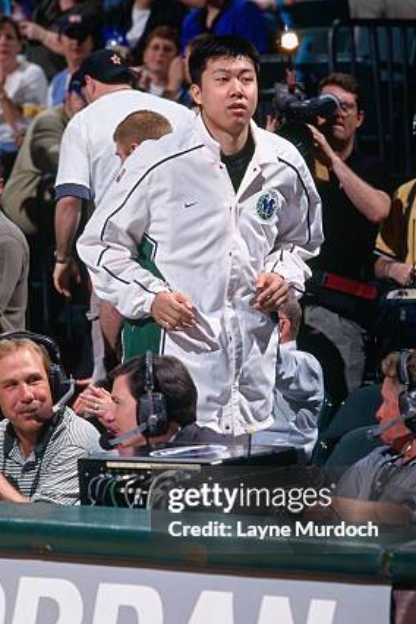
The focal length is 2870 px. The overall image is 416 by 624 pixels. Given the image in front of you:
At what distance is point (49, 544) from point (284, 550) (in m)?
0.61

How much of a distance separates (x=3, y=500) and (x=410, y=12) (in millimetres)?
6035

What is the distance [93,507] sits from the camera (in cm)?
618

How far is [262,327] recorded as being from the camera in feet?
28.5

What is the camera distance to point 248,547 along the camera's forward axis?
224 inches

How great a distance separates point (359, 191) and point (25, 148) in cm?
260

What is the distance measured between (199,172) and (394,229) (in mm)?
1424

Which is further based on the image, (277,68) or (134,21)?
(134,21)

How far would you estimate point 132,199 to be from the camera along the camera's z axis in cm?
862

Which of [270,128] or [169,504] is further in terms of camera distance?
[270,128]

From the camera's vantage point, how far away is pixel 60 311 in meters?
10.6

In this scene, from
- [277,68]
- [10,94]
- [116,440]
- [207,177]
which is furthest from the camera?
[10,94]

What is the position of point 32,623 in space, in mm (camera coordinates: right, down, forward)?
(-372, 661, 6081)

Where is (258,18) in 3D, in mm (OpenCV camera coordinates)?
(222, -1289, 12598)

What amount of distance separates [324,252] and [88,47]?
3.43 metres

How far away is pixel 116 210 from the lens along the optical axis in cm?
865

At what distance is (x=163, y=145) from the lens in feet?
28.3

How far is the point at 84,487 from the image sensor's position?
6.37m

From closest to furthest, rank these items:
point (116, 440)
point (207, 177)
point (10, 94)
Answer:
point (116, 440) → point (207, 177) → point (10, 94)

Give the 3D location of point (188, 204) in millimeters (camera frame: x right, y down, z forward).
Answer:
(-59, -319, 8511)

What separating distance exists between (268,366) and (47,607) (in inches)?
109

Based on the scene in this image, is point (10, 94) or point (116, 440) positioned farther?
point (10, 94)

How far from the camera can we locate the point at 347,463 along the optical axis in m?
7.92
